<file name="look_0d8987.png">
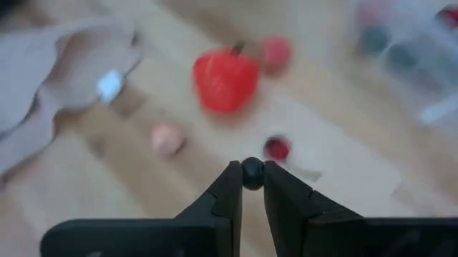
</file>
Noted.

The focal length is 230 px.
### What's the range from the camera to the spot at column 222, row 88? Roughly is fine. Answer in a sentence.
I'd estimate 19cm.

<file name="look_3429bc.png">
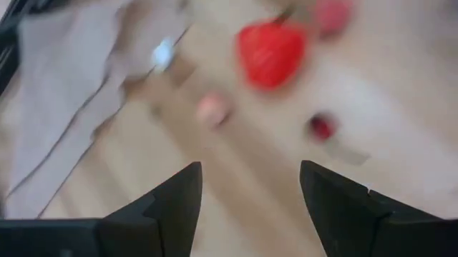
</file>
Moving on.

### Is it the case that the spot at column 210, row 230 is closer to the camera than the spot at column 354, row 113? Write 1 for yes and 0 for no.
0

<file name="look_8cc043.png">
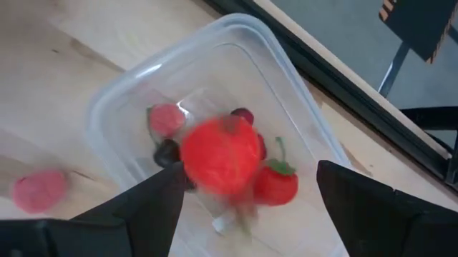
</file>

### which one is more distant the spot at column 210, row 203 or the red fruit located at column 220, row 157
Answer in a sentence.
The spot at column 210, row 203 is farther.

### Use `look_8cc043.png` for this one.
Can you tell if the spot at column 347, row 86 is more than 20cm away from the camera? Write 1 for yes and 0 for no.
1

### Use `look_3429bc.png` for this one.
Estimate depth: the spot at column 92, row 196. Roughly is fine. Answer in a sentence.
The spot at column 92, row 196 sits about 30cm away.

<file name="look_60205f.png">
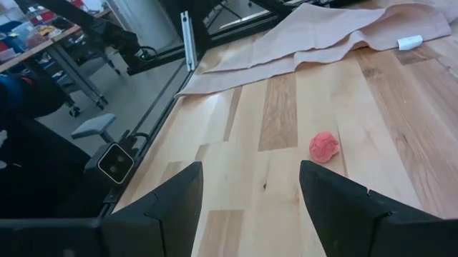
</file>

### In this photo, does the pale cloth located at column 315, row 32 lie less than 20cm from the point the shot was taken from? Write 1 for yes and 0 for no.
0

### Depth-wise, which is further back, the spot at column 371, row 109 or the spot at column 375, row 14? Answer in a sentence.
It's the spot at column 375, row 14.

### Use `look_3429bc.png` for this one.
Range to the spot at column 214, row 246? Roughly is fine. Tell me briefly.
Depth: 23cm.

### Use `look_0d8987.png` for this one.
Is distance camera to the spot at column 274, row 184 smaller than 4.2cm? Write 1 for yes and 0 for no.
0

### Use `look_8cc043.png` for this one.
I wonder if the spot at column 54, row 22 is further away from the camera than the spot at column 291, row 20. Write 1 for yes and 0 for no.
0

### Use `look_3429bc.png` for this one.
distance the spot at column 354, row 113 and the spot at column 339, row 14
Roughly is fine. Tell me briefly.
~8cm

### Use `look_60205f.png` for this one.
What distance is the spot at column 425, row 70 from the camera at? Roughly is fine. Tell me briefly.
About 27cm from the camera.

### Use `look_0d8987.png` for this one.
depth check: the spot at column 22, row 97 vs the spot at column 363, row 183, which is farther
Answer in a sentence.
The spot at column 22, row 97, it's more distant.

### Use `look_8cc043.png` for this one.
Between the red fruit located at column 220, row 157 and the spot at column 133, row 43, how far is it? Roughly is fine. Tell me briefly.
13cm or so.

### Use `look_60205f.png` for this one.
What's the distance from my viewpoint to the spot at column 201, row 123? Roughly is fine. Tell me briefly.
Somewhere near 36cm.

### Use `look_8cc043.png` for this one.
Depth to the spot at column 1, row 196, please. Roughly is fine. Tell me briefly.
Depth: 17cm.

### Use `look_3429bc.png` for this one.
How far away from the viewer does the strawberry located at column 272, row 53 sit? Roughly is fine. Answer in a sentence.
The depth is 18cm.

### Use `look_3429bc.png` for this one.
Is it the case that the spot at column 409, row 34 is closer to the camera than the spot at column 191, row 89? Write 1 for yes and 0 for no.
1

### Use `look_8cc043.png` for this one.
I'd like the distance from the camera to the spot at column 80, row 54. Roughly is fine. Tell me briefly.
Estimated at 19cm.

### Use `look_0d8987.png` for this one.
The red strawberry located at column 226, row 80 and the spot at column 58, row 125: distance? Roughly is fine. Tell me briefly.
Somewhere around 20cm.

